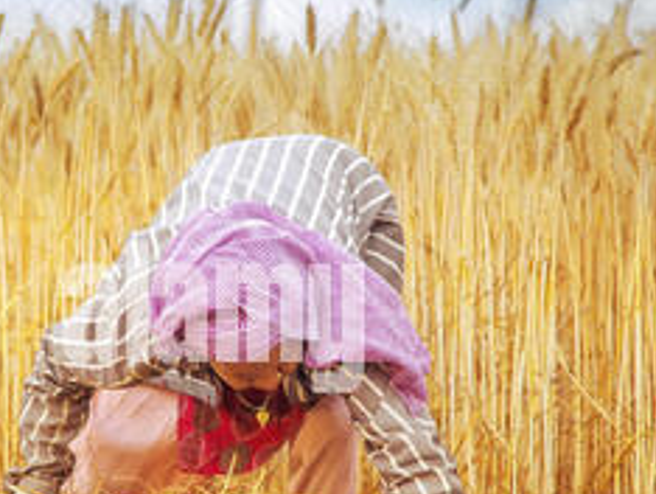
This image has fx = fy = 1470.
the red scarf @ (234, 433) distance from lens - 2.31 meters
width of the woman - 0.50 meters
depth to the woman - 2.04 meters
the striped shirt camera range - 2.16 meters
